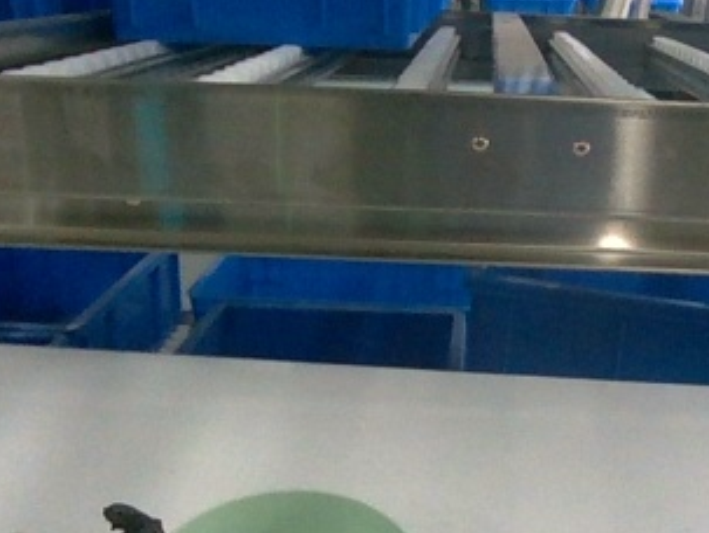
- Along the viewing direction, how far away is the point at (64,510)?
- 49.6 cm
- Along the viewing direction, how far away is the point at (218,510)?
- 41.8 cm
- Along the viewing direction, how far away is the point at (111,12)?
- 112.9 cm
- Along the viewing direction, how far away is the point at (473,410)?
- 56.9 cm
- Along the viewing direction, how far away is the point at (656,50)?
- 122.3 cm
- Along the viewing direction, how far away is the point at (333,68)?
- 97.4 cm
